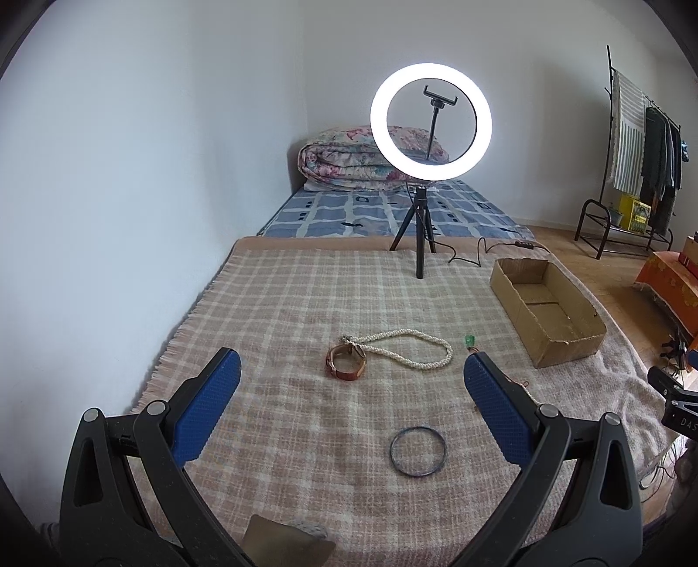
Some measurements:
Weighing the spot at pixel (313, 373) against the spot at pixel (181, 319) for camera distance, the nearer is the spot at pixel (313, 373).
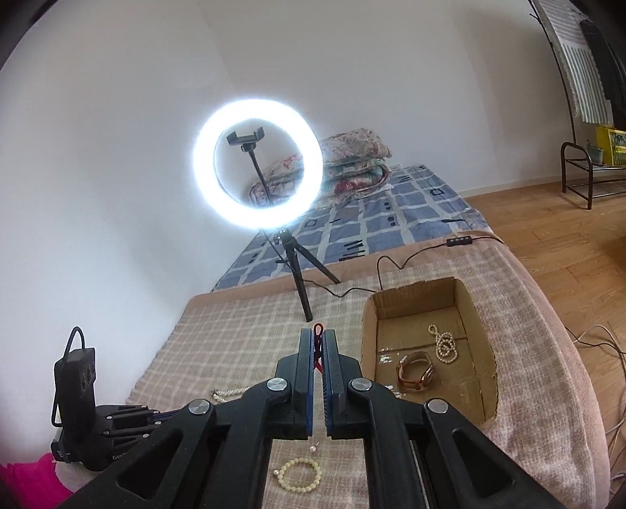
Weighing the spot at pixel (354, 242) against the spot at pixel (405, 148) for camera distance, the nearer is the spot at pixel (354, 242).
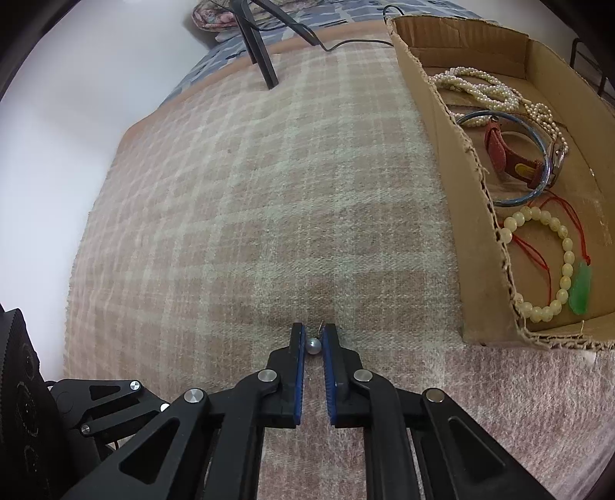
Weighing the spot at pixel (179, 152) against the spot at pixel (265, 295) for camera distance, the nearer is the spot at pixel (265, 295).
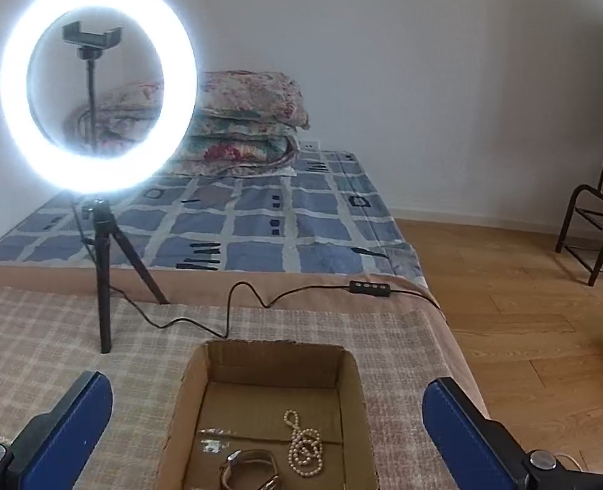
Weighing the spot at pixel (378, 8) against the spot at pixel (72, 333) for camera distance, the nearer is the spot at pixel (72, 333).
